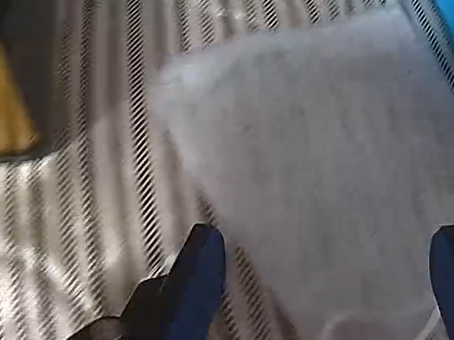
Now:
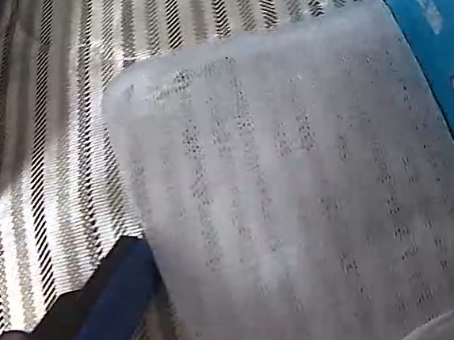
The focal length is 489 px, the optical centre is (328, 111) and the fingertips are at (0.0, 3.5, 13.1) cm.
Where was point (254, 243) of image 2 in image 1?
[331, 205]
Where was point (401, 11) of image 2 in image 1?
out of view
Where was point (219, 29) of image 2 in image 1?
[306, 6]
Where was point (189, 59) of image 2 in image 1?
[292, 32]
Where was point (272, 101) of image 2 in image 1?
[357, 80]
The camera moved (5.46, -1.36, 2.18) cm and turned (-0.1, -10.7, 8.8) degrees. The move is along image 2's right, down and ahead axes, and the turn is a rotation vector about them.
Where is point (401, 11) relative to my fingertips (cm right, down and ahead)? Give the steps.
Same point in image 1: out of view, so can't triangulate
Estimated depth ≈ 14.6 cm
Right of the camera = (x − centre x) × depth ÷ focal length = (401 − 328) × 14.6 ÷ 489 = 2.2 cm
Down from the camera = (y − centre y) × depth ÷ focal length = (11 − 111) × 14.6 ÷ 489 = -3.0 cm
Offset = (right, down, depth) − fingertips = (2.2, -3.0, 14.6) − (0.0, 3.5, 13.1) = (2.2, -6.5, 1.5) cm
Would closing now pinch that exact spot? no
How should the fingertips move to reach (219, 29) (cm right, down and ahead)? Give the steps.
Same point in image 1: (306, 6)
Lens distortion: small
With the camera's turn undone = (306, 6) rotated by (0.1, 10.7, -8.8) degrees = (381, 2)
Shift in x = 381 − 219 = 162 px
Pixels from centre = 381 − 328 = 53 px
Depth = (focal length × move right − pixels from centre × move ahead) ÷ shift = (489 × 5.46 − 53 × 2.18) ÷ 162 = (2669.94 − 115.54) ÷ 162 = 2554.4 ÷ 162 = 15.8 cm
Right of the camera = (x − centre x) × depth ÷ focal length = (219 − 328) × 15.8 ÷ 489 = -3.5 cm
Down from the camera = (y − centre y) × depth ÷ focal length = (29 − 111) × 15.8 ÷ 489 = -2.6 cm
Offset = (right, down, depth) − fingertips = (-3.5, -2.6, 15.8) − (0.0, 3.5, 13.1) = (-3.5, -6.1, 2.7) cm
Would closing now pinch that exact spot? no
